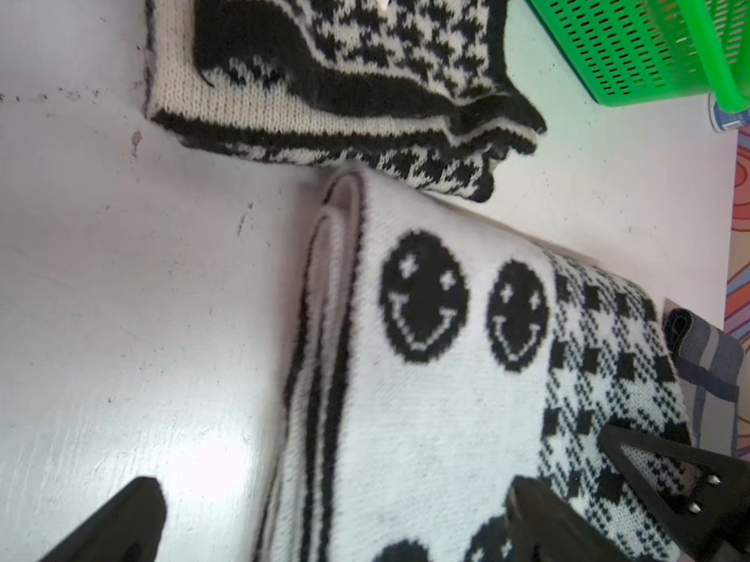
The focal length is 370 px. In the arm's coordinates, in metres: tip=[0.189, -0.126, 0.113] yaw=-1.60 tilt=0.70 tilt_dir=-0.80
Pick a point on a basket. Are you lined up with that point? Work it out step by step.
Basket: pixel (632, 27)
Where the gripper would land, going straight down: (225, 399)
Offset right in the picture ~ 0.280 m
Offset up in the picture ~ 0.233 m
Picture right, in the arm's axes = (cos(yaw), sin(yaw)) = (cos(-1.60), sin(-1.60)) = (-0.029, -1.000)
Picture up, in the arm's axes = (-sin(yaw), cos(yaw)) = (1.000, -0.029)
Move = offset right * picture right + offset up * picture up = 0.280 * (-0.029, -1.000) + 0.233 * (1.000, -0.029) = (0.225, -0.287) m
Target = tip + move = (0.189, -0.126) + (0.225, -0.287) = (0.414, -0.413) m
Length of the move = sqrt(0.225**2 + (-0.287)**2) = 0.365 m
Lined up (within 0.02 m)? 0.365 >= 0.02, so no
